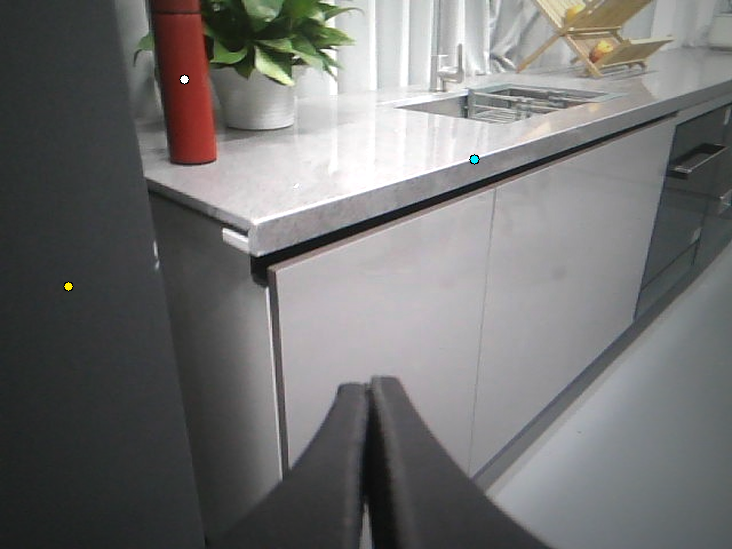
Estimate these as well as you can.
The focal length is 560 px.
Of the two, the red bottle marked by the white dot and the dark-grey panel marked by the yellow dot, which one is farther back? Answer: red bottle
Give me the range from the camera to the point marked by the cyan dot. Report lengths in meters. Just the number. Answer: 0.923
